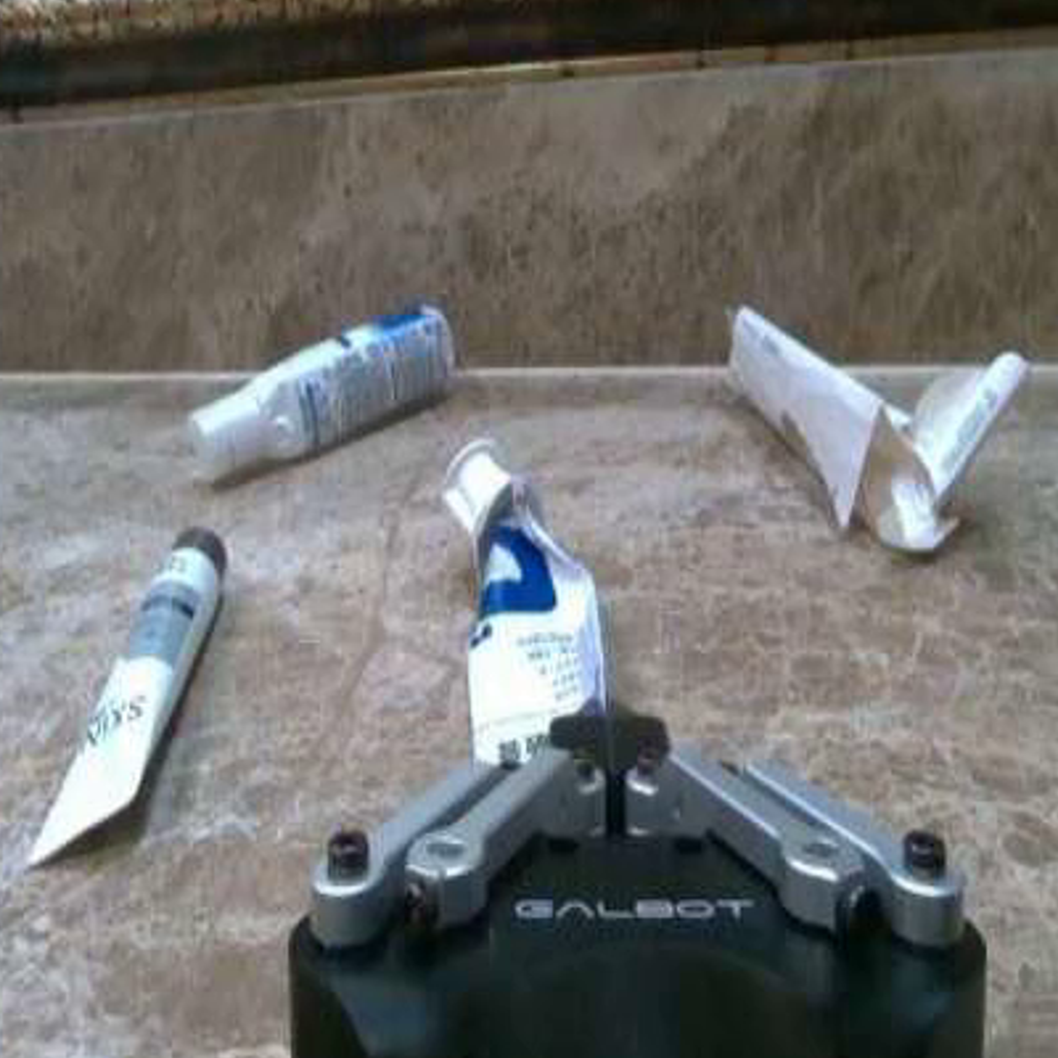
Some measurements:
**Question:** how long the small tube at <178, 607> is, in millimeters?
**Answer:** 109

